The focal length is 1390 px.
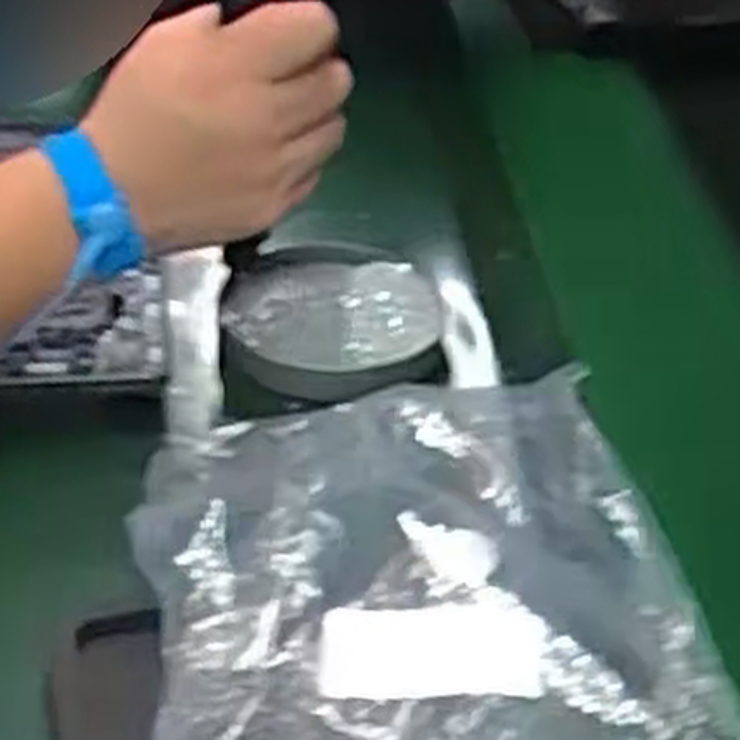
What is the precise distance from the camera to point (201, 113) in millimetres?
580

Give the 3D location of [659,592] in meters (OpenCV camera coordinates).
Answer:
(0.114, 0.087, 0.539)

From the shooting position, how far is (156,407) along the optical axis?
608mm

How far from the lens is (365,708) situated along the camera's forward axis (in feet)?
1.56

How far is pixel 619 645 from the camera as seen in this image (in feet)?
1.61

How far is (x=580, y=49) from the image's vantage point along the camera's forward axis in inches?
40.01

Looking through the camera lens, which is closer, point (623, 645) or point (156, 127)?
point (623, 645)

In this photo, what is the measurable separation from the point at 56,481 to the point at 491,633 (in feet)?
0.67

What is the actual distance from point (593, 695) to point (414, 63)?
62.0 cm

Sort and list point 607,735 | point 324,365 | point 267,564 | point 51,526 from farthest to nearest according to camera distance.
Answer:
point 324,365 > point 51,526 > point 267,564 > point 607,735

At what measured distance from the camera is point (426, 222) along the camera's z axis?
83.9cm

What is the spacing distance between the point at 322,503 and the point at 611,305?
1.671ft

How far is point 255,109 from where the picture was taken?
0.57 meters

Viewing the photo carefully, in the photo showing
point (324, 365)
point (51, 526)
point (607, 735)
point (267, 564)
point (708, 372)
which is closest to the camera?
point (607, 735)

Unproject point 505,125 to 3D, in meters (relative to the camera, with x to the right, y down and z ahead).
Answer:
(0.099, -0.177, 1.033)

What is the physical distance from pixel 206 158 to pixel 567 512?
0.21 meters

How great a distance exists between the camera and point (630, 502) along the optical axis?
0.57m

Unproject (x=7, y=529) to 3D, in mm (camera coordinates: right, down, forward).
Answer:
(-148, 65, 562)

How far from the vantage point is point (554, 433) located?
599 millimetres

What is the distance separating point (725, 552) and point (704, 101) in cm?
36.0

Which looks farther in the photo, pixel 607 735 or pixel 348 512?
pixel 348 512

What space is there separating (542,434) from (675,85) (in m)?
0.53

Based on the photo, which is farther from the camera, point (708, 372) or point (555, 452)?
point (708, 372)
